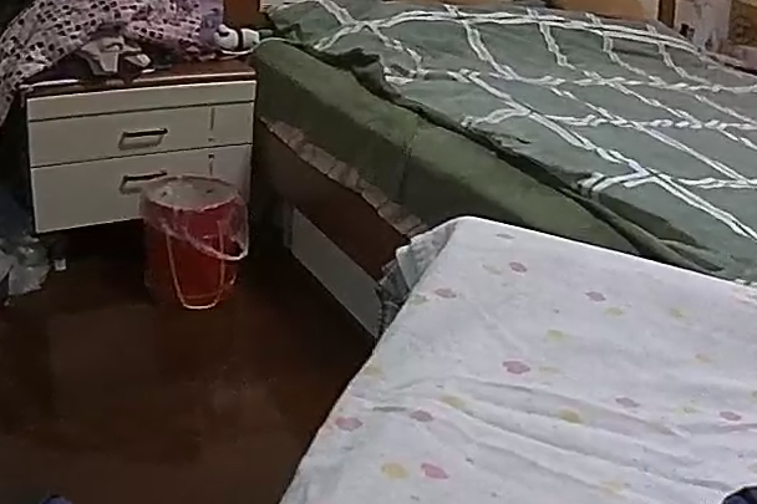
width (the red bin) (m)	0.25
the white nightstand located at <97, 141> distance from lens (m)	1.73
